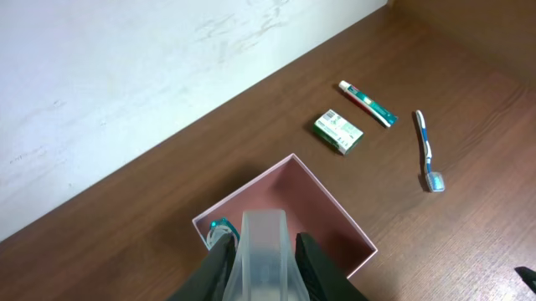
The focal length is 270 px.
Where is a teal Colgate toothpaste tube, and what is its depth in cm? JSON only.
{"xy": [380, 113], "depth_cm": 58.2}
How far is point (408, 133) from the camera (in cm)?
57.3
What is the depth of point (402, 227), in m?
0.480
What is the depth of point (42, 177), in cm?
45.3
